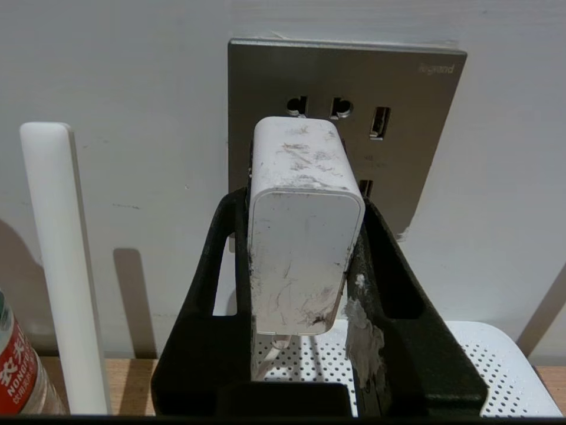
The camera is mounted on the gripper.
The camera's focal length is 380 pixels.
> Please tell me the depth of the adapter at (301, 226) as seen from the camera. Reply in plain English.
The camera's distance to the adapter at (301, 226) comes out to 10.1 cm.
> From the camera, how far is the surface at (470, 127)? Reply in plain English.
The camera sees the surface at (470, 127) at a depth of 18.3 cm.
> Can you tell me whether the surface at (312, 269) or the surface at (49, 71) is closer to the camera? Reply in plain English.
Looking at the surface at (312, 269) and the surface at (49, 71), what sits nearer the lens is the surface at (312, 269).
> The surface at (477, 160) or the wall socket at (391, 89), which one's closer? Reply in plain English.
Checking the wall socket at (391, 89) against the surface at (477, 160), the one with less depth is the wall socket at (391, 89).
> Estimate depth: the surface at (426, 223). Reply in plain English.
The estimated depth of the surface at (426, 223) from the camera is 21.0 cm.
